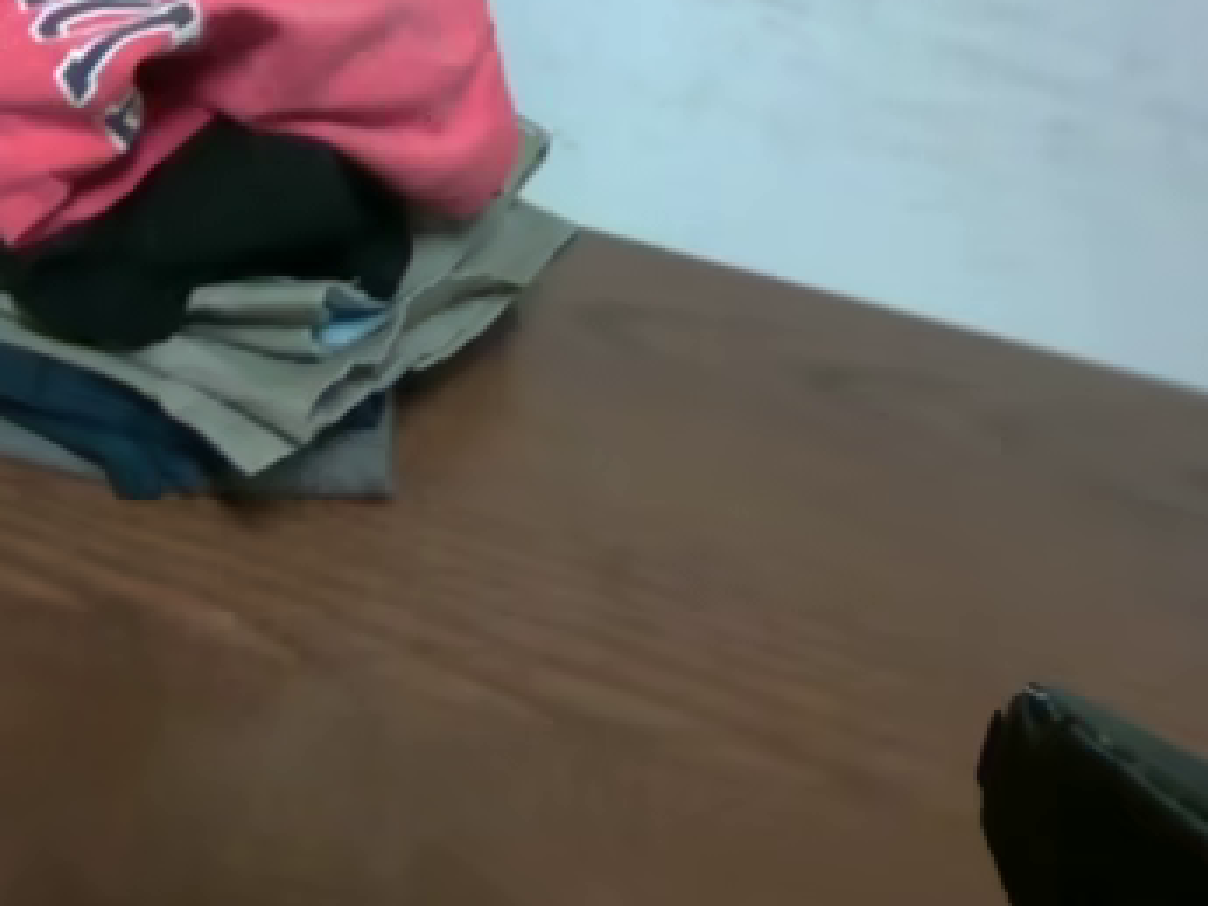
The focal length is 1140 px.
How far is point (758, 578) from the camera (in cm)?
40.0
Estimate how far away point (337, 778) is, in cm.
29.0
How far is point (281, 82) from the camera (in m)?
0.34
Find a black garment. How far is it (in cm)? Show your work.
Pixel: (257, 204)
Edge pixels: (8, 267), (386, 191)
Apparent span = sqrt((386 - 8)^2 + (267 - 191)^2) = 386 px
Physical span: about 12.3 cm
Depth = focal length * physical span / apparent span = 1140 * 12.3 / 386 = 36.3 cm
